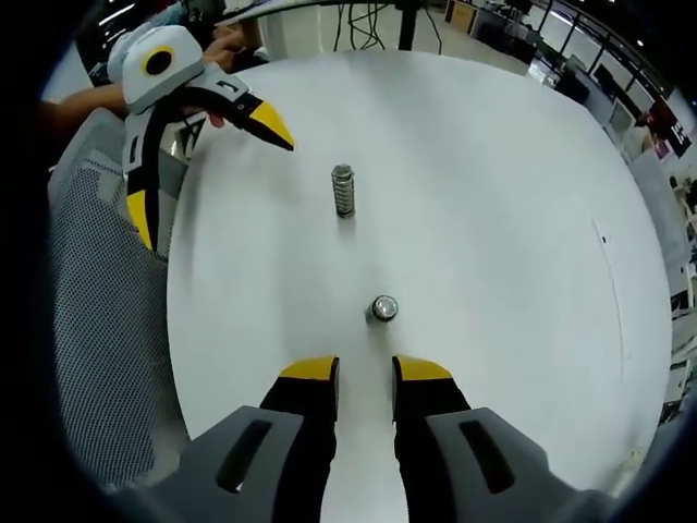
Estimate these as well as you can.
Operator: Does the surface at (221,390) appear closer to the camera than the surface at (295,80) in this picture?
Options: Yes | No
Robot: Yes
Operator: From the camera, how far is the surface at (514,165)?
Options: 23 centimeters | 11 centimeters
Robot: 23 centimeters
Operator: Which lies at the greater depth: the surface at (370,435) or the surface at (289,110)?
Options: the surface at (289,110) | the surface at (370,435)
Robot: the surface at (289,110)
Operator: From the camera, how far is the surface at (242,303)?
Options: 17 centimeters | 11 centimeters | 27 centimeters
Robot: 17 centimeters
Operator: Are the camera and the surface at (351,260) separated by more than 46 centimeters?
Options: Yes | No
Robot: No
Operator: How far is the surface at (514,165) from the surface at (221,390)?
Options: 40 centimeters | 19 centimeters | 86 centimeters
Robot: 40 centimeters
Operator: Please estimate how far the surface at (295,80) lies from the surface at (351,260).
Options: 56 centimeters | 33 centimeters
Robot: 33 centimeters
